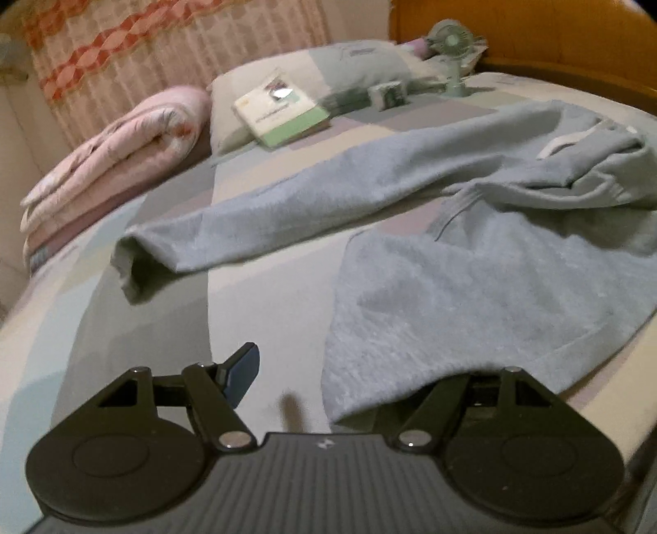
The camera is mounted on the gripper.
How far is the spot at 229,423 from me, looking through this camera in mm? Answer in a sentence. The spot at 229,423 sits about 67 millimeters away.
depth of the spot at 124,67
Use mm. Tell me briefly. 1515 millimeters, roughly.
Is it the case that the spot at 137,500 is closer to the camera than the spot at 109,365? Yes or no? Yes.
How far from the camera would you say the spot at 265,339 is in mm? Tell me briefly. Approximately 215 millimeters.
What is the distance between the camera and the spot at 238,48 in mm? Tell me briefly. 1782 millimeters or so.
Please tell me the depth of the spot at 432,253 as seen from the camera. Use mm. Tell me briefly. About 203 millimeters from the camera.
